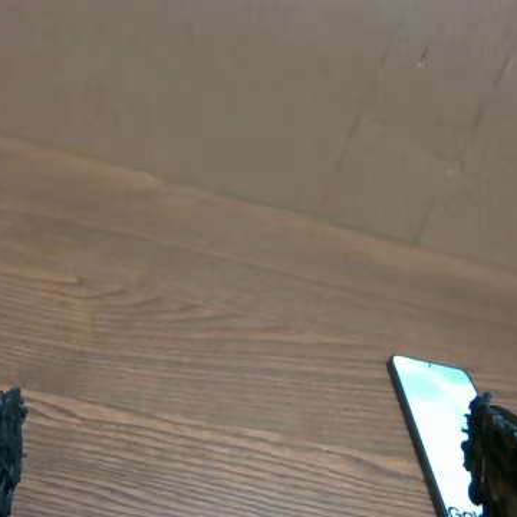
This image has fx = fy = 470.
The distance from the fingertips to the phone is 0.337 m.
